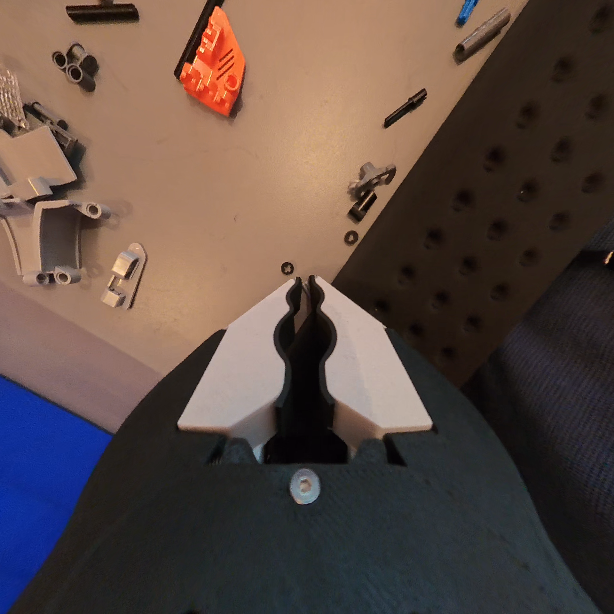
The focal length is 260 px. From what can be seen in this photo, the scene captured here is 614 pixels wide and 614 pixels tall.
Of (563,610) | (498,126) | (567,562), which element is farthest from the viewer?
(567,562)

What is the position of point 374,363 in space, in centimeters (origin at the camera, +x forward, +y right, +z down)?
(8.1, 2.1, 1.8)

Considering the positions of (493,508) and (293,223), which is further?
(293,223)

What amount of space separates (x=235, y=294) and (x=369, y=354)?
0.10m

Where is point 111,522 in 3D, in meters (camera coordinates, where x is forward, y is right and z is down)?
(0.048, -0.036, 0.040)

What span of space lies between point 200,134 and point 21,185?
0.09 m

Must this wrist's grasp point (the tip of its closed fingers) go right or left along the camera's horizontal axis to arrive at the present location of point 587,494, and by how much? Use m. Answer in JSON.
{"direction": "right", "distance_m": 0.140}

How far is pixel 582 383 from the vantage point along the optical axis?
13.9 cm

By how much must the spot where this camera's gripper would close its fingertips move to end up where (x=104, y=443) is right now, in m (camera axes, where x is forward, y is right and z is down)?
(0.012, -0.129, 0.102)

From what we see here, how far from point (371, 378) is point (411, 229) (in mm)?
87

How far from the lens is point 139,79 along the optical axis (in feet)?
0.42

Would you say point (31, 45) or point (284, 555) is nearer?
point (284, 555)

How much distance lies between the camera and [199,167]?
0.14 m

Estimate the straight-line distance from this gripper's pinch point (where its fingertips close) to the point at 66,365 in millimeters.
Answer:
160

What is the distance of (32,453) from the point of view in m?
0.14

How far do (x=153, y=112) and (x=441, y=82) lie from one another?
148 mm

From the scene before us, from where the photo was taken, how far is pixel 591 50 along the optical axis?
11.2 cm

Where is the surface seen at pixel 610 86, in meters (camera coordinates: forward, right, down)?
(0.115, 0.136, -0.099)

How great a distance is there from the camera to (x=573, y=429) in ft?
0.45

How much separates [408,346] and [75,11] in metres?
0.21

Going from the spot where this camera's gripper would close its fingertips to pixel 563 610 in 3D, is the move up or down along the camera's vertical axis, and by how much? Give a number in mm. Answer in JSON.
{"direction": "down", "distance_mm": 61}

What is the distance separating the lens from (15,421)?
144mm

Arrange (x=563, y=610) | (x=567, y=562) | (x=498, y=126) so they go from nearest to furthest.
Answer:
(x=563, y=610) < (x=498, y=126) < (x=567, y=562)

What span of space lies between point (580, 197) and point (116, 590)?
207 millimetres

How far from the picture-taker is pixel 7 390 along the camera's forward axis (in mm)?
156

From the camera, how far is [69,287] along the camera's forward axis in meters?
0.15

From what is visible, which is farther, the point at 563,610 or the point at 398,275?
the point at 398,275
